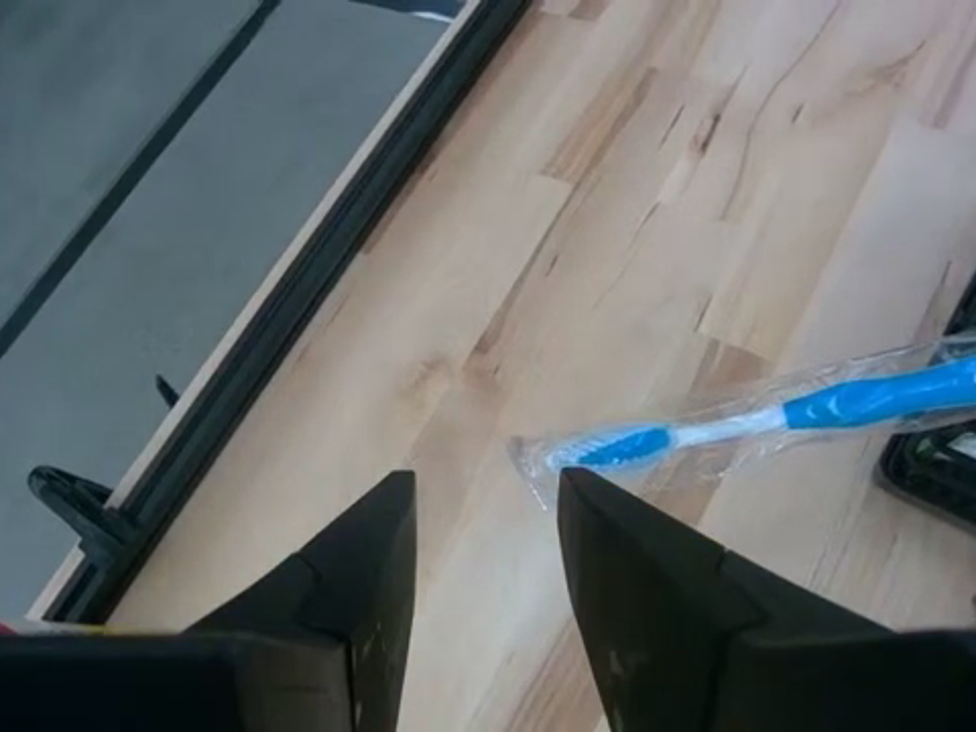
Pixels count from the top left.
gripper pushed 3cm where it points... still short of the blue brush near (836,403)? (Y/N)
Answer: Y.
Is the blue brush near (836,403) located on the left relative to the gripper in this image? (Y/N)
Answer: N.
